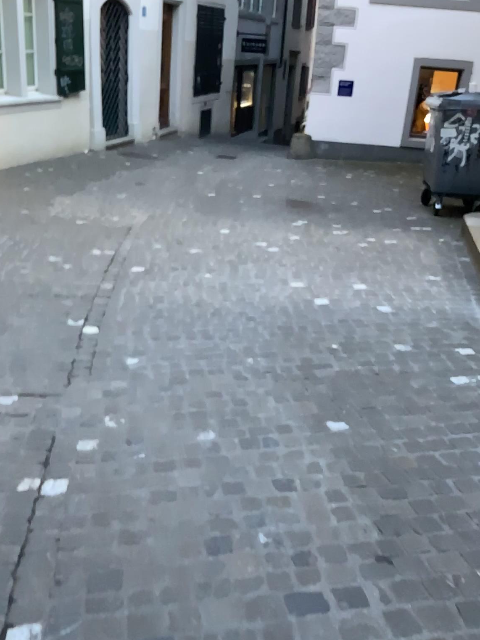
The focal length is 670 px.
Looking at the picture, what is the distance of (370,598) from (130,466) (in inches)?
43.5

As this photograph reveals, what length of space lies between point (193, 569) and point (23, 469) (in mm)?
909

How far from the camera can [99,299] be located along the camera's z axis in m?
4.72

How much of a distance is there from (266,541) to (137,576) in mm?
423

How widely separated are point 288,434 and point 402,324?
1719 millimetres

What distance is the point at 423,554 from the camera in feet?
6.71

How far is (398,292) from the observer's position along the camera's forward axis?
497 centimetres

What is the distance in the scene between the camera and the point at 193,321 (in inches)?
170

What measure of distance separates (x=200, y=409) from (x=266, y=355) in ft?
2.50

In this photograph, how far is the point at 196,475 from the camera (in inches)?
99.8

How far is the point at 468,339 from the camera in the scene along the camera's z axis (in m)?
4.02

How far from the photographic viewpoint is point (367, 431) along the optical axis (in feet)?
9.42

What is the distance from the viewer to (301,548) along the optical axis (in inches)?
82.2

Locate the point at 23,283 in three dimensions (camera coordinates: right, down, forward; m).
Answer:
(-1.60, -0.27, 4.99)

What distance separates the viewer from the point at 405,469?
2.55 metres

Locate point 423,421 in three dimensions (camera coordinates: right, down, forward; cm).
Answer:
(81, 45, 295)

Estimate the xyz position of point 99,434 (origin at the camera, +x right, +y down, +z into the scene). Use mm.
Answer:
(-601, 489, 2860)
